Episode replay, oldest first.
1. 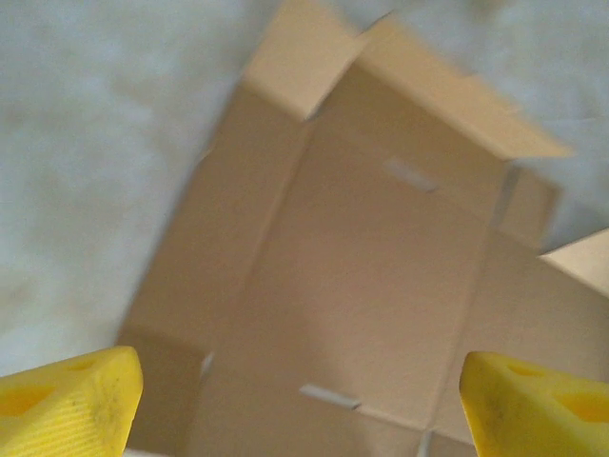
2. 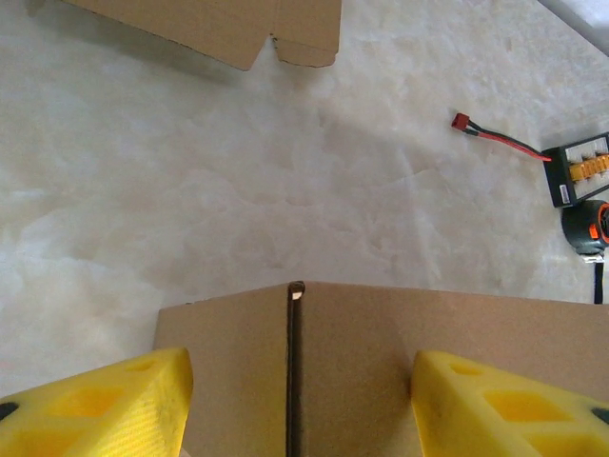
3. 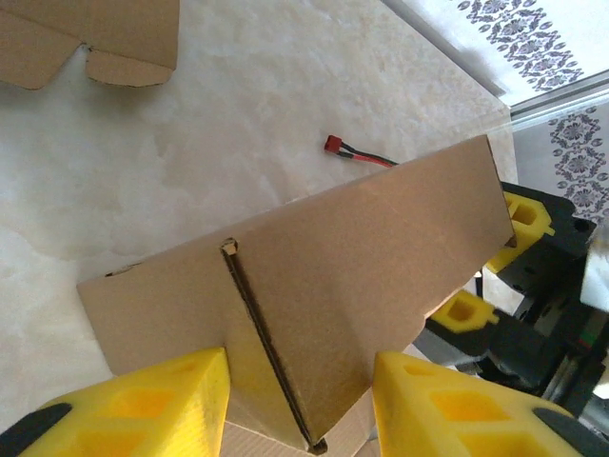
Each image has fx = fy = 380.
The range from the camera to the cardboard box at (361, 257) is 0.10 m.
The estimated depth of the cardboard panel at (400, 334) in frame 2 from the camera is 0.10 m.
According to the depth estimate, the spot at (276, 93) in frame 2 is 0.26 m from the camera.
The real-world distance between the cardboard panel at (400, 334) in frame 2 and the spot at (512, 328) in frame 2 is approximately 0.06 m.
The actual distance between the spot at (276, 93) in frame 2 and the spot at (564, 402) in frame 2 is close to 0.24 m.
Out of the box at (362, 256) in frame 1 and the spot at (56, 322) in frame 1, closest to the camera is the spot at (56, 322) in frame 1.
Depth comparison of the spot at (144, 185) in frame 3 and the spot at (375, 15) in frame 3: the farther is the spot at (375, 15) in frame 3.
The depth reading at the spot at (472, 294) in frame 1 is 0.26 m.
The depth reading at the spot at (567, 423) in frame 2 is 0.06 m.
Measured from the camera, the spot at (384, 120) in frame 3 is 0.39 m away.
